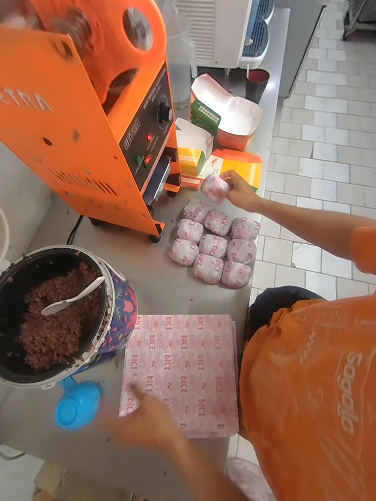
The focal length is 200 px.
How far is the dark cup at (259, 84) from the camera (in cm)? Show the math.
Opposite edges: (261, 69), (250, 101)
Actual size ~ 12.8 cm
Apparent size = sqrt((261 - 250)**2 + (101 - 69)**2) = 34 px
Distance from the camera = focal length * actual size / apparent size = 200 * 12.8 / 34 = 75.3 cm
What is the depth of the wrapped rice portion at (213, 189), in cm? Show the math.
Opposite edges: (203, 180), (224, 196)
Actual size ~ 7.3 cm
Apparent size = sqrt((224 - 203)**2 + (196 - 180)**2) = 26 px
Distance from the camera = focal length * actual size / apparent size = 200 * 7.3 / 26 = 56.2 cm
